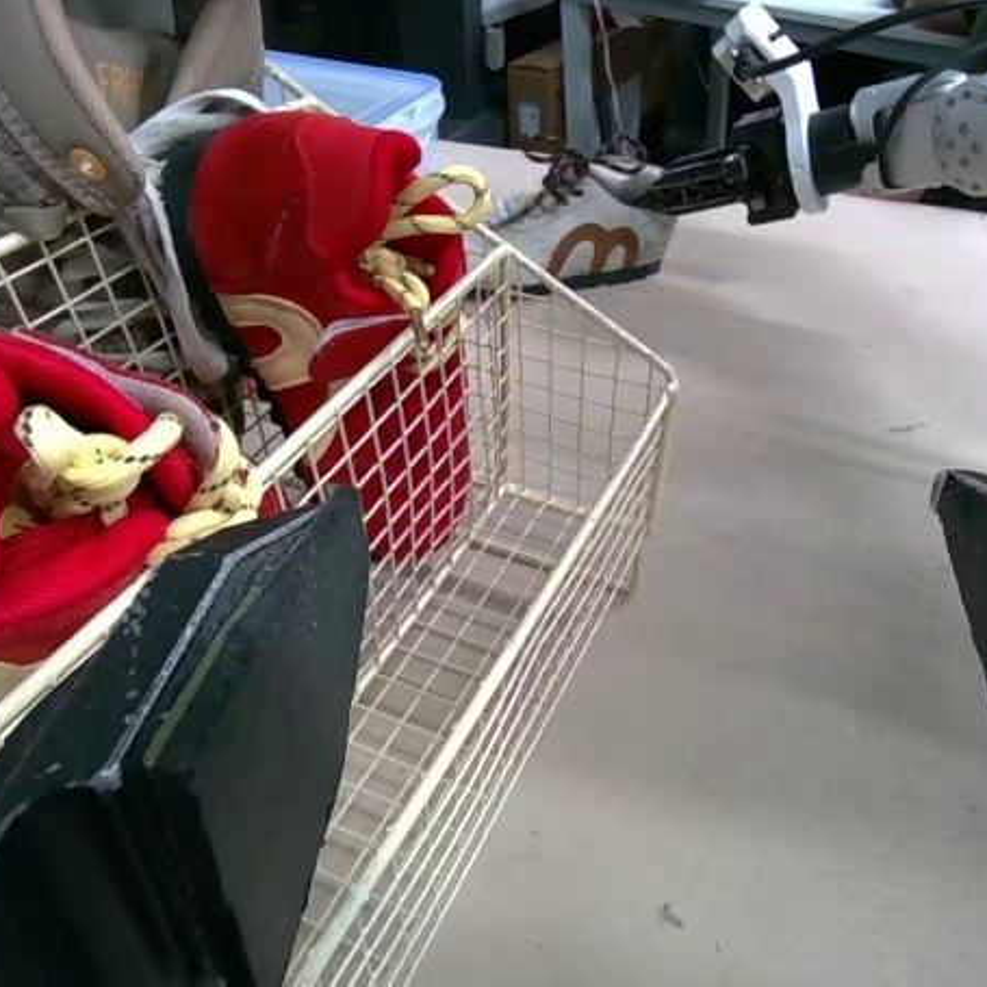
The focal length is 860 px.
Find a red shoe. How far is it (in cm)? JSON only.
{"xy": [3, 591], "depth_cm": 15.3}
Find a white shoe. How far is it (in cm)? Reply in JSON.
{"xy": [575, 226], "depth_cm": 52.5}
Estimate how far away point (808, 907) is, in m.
0.26
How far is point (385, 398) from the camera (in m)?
0.26
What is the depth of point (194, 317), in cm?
24.0
